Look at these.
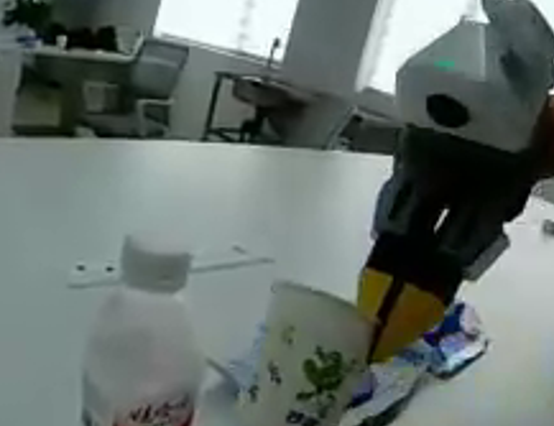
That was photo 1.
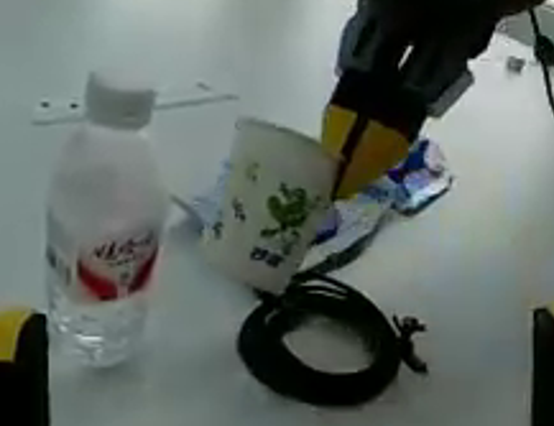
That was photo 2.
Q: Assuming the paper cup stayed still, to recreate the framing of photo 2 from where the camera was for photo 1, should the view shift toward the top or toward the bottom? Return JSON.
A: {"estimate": "toward the bottom"}
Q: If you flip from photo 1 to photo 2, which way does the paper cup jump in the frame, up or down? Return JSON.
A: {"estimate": "up"}
